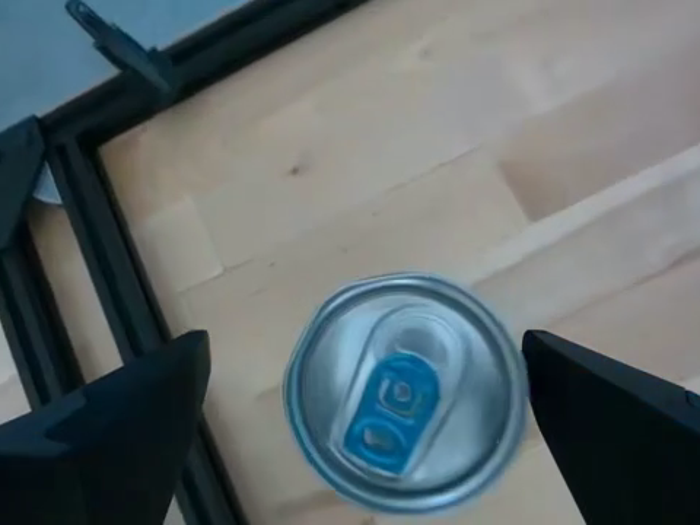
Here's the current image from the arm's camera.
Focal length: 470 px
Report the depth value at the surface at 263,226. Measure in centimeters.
I'd say 24.6 cm.

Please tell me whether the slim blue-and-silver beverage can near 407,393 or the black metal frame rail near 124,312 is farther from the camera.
The black metal frame rail sits farther back.

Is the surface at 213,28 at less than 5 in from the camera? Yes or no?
No.

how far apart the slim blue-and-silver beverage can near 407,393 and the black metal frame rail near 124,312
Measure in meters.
Looks like 0.183 m.

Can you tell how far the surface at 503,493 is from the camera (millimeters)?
223 mm, roughly.

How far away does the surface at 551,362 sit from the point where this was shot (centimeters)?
Its depth is about 9.6 cm.

